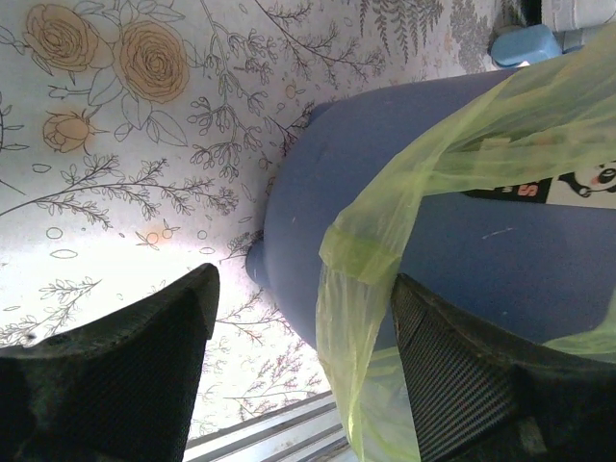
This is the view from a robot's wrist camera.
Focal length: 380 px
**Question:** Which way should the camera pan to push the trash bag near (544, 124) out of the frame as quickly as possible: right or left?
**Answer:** left

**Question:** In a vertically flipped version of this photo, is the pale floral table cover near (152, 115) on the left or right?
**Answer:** left

